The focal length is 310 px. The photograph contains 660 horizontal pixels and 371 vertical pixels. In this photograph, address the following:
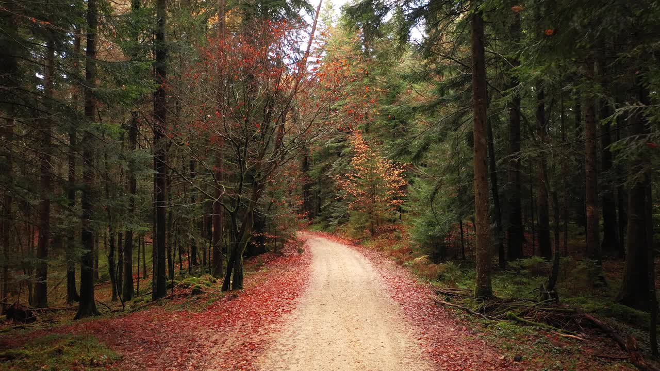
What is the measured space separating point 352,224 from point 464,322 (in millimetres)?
17055

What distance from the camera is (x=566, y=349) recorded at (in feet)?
18.2

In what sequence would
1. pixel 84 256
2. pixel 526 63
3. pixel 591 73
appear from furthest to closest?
pixel 84 256 > pixel 591 73 > pixel 526 63

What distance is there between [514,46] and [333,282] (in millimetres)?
10159

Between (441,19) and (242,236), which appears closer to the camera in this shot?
(441,19)

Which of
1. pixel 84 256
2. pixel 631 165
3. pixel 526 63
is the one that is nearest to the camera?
pixel 526 63

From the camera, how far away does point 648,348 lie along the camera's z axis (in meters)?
5.98

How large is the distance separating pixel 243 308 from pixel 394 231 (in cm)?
1515

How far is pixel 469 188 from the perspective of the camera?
13016mm

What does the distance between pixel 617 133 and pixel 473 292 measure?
364 inches

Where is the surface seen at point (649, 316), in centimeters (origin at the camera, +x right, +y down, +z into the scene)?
(748, 307, 732)

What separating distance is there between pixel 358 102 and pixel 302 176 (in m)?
7.06

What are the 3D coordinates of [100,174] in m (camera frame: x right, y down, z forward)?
(-6.80, -0.33, 9.27)

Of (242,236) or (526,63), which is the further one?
(242,236)

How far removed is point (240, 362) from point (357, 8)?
8.98 m

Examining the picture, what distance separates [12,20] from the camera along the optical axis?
6965 mm

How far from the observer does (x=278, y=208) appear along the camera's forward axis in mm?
18109

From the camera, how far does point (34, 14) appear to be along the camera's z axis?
694cm

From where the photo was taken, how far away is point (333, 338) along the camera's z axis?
257 inches

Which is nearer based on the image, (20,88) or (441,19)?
(20,88)

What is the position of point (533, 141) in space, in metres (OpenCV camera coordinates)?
(5.59, -1.21, 8.56)

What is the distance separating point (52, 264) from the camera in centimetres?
814

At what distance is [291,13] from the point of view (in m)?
15.4
